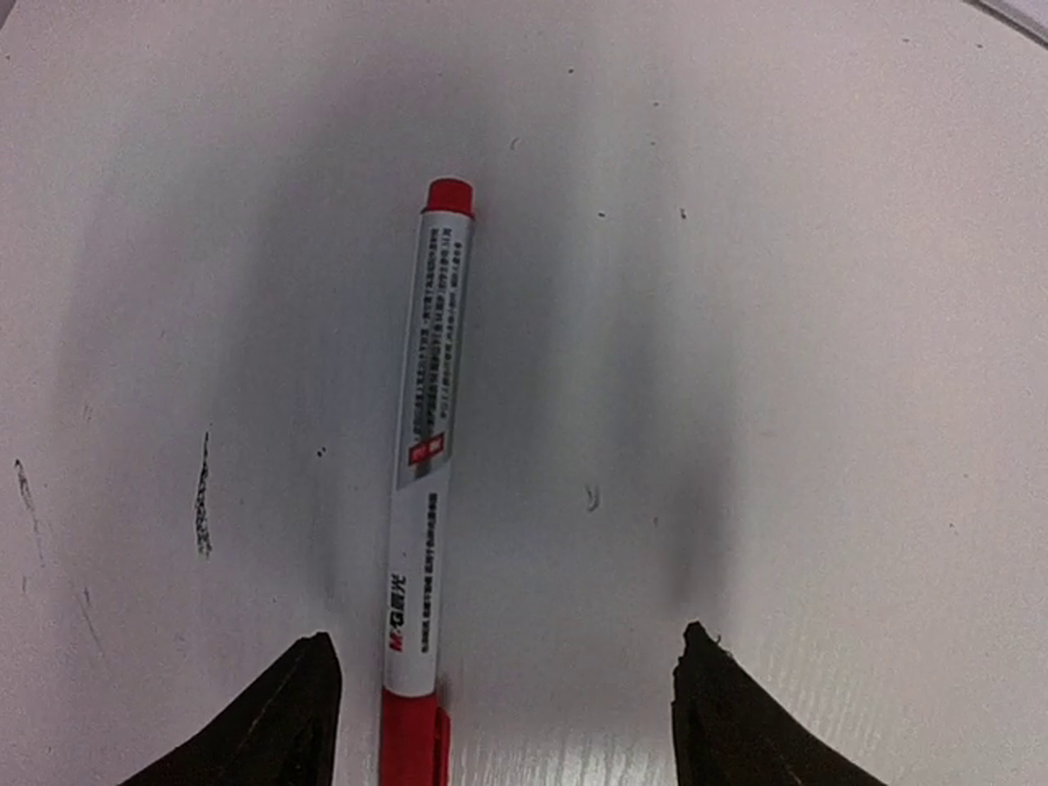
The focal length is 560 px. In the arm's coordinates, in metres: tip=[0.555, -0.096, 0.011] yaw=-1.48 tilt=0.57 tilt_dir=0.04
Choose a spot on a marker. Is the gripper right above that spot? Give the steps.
Marker: at (416, 727)
Going straight down, the gripper lands at: (510, 649)
Error right in the image ≈ -0.019 m
Error up in the image ≈ -0.016 m
Image right, in the arm's axes = (cos(yaw), sin(yaw)) = (cos(-1.48), sin(-1.48)) = (0.091, -0.996)
Image up, in the arm's axes = (-sin(yaw), cos(yaw)) = (0.996, 0.091)
Move = error right × image right + error up × image up = -0.019 × (0.091, -0.996) + (-0.016) × (0.996, 0.091) = (-0.018, 0.017) m
New position = tip + move = (0.555, -0.096) + (-0.018, 0.017) = (0.537, -0.079) m
Length of the move = √((-0.018)² + 0.017²) = 0.025 m
Lined up (within 0.02 m)? 0.025 ≥ 0.02, so no
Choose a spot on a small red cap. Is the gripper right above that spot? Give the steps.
Small red cap: at (449, 195)
Going straight down, the gripper lands at: (510, 649)
Error right in the image ≈ -0.012 m
Error up in the image ≈ 0.088 m
Image right, in the arm's axes = (cos(yaw), sin(yaw)) = (cos(-1.48), sin(-1.48)) = (0.091, -0.996)
Image up, in the arm's axes = (-sin(yaw), cos(yaw)) = (0.996, 0.091)
Move = error right × image right + error up × image up = -0.012 × (0.091, -0.996) + 0.088 × (0.996, 0.091) = (0.087, 0.020) m
New position = tip + move = (0.555, -0.096) + (0.087, 0.020) = (0.642, -0.076) m
Length of the move = √(0.087² + 0.020²) = 0.089 m
Lined up (within 0.02 m)? 0.089 ≥ 0.02, so no
